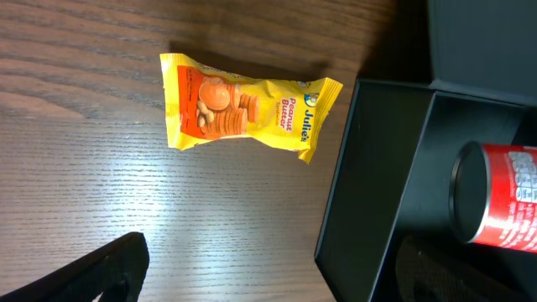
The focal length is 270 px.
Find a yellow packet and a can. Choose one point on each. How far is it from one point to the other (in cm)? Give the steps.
Yellow packet: pixel (224, 105), depth: about 17.9 cm
Can: pixel (492, 184), depth: about 17.4 cm
Offset in the image plane: about 18.1 cm
Depth offset = 17.9 - 17.4 = 0.5 cm
Straight-line distance = sqrt(offset in the image plane^2 + depth offset^2) = sqrt(18.1^2 + 0.5^2) = 18.1 cm
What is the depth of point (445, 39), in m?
0.157
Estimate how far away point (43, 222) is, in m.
0.205
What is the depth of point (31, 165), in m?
0.190
